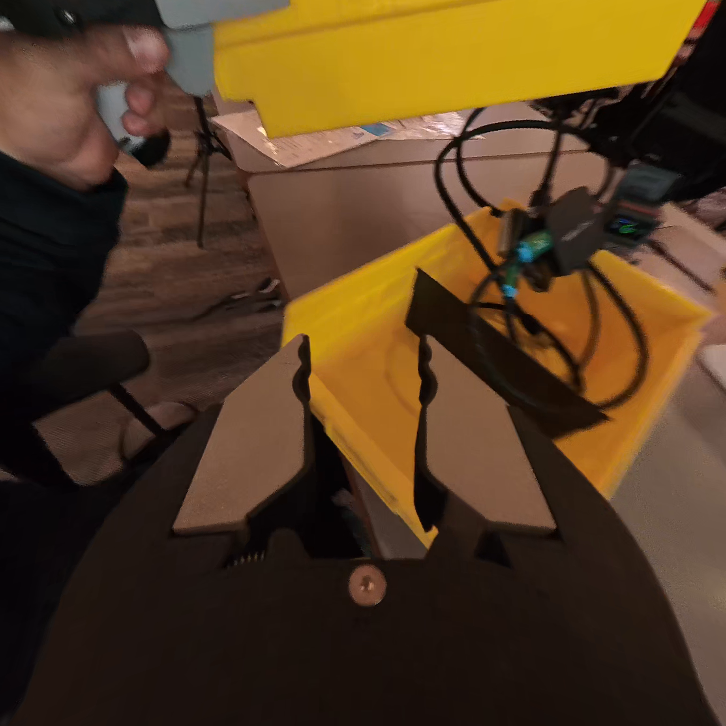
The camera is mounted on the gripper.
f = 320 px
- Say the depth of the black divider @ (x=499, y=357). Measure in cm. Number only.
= 26.5
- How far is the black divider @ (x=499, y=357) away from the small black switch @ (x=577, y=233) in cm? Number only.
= 12.2
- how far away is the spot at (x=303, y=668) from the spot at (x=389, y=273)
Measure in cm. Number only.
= 26.5
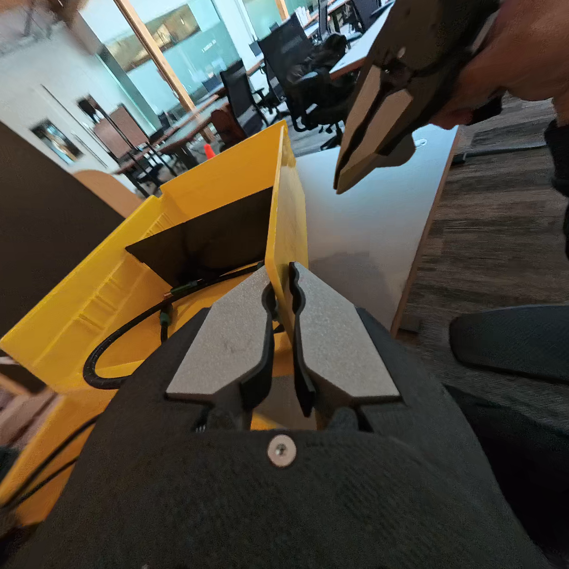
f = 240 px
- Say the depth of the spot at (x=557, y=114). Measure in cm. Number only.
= 18.3
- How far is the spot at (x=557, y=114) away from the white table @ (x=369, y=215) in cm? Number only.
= 24.1
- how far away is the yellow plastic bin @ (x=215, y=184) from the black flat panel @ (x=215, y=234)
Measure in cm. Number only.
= 12.9
